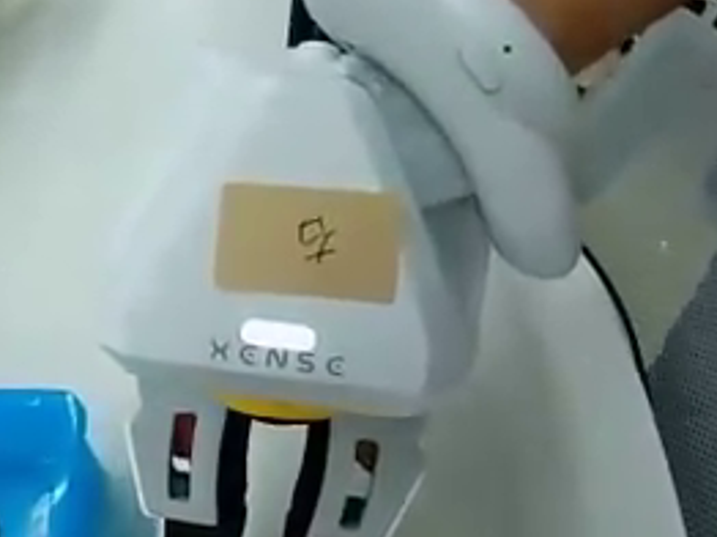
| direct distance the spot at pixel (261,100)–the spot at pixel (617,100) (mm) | 351 |
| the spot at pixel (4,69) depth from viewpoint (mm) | 456 |
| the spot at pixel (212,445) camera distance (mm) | 150 |
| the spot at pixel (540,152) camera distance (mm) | 82 |
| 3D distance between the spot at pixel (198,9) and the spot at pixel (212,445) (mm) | 532 |
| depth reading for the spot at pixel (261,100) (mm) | 88 |
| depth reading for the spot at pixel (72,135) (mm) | 388 |
